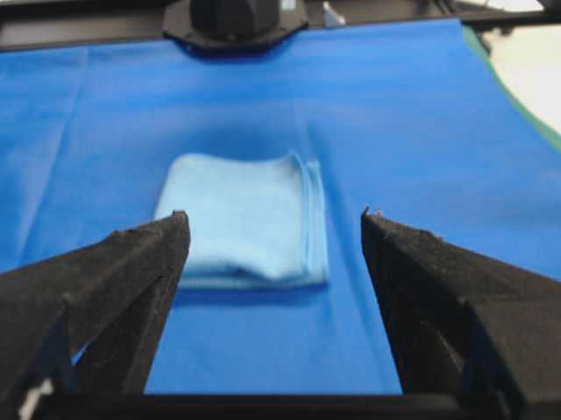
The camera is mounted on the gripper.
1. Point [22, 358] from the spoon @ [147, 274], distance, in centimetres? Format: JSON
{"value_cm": null}
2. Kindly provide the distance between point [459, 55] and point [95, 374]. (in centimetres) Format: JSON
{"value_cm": 70.2}
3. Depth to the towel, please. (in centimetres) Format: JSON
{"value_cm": 49.5}
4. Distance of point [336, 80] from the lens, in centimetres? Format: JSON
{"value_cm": 68.7}
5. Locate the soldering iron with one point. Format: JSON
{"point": null}
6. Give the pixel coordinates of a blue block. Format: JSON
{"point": null}
